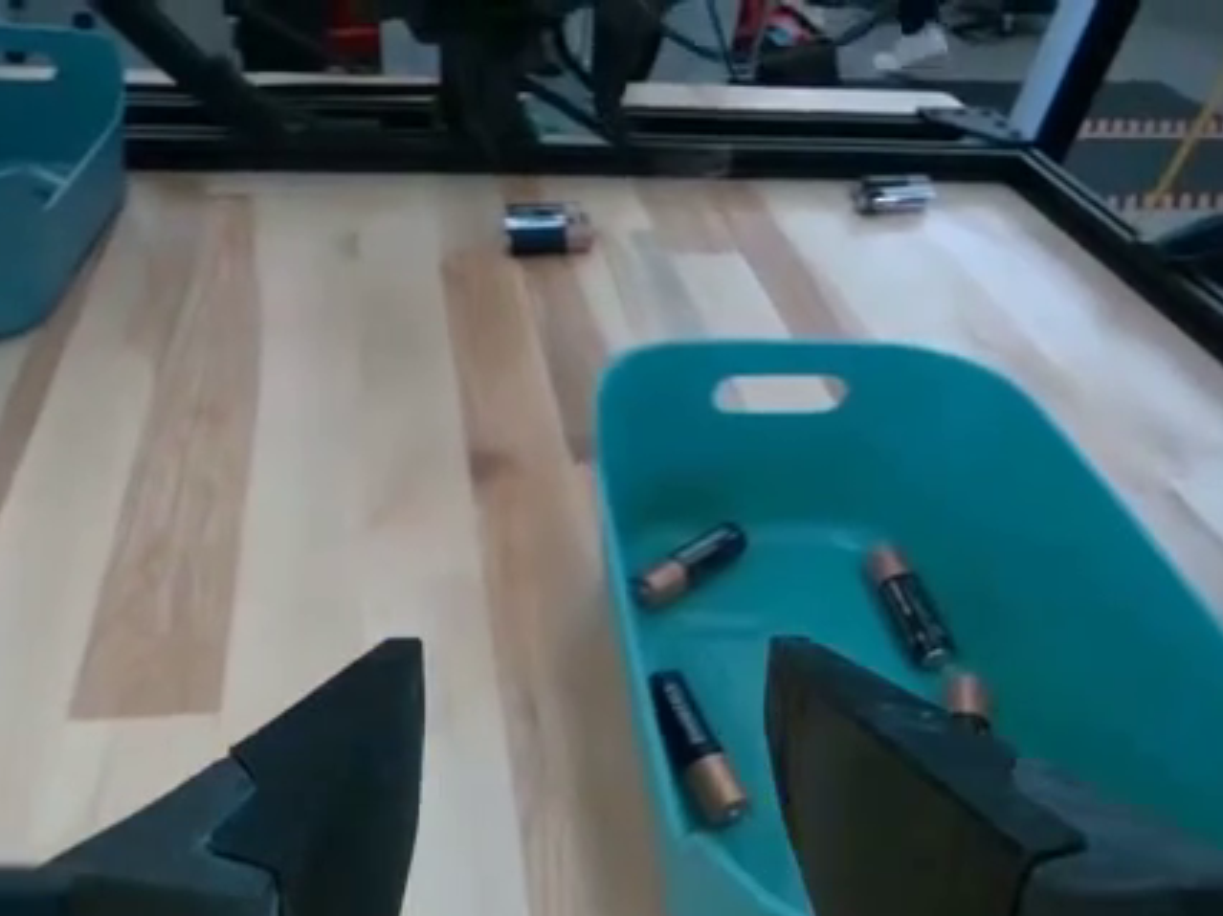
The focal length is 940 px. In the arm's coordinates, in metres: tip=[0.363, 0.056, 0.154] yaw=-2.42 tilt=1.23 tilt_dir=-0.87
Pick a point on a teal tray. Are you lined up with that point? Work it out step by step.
Teal tray: pixel (931, 469)
Going straight down, the gripper lands: below the image
Error right in the image ≈ 0.149 m
Error up in the image ≈ 0.194 m
Image right, in the arm's axes = (cos(yaw), sin(yaw)) = (cos(-2.42), sin(-2.42)) = (-0.751, -0.661)
Image up, in the arm's axes = (-sin(yaw), cos(yaw)) = (0.661, -0.751)
Move = error right × image right + error up × image up = 0.149 × (-0.751, -0.661) + 0.194 × (0.661, -0.751) = (0.016, -0.244) m
Goal = tip + move = (0.363, 0.056) + (0.016, -0.244) = (0.379, -0.188) m
Length of the move = √(0.016² + (-0.244)²) = 0.245 m
Lined up (within 0.02 m)? 0.245 ≥ 0.02, so no
